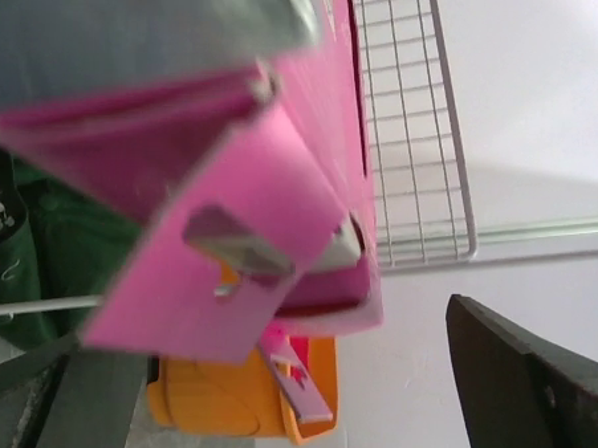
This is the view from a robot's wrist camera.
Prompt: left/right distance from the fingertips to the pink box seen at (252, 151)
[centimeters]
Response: left 0.4 centimeters

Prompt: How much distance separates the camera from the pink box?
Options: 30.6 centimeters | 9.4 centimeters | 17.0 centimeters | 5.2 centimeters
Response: 5.2 centimeters

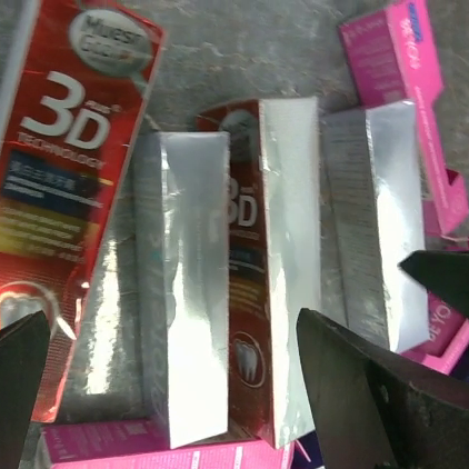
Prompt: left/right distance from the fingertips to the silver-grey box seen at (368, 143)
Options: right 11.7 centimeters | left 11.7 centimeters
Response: right 11.7 centimeters

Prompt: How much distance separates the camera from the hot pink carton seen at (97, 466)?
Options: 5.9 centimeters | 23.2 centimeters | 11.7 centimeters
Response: 23.2 centimeters

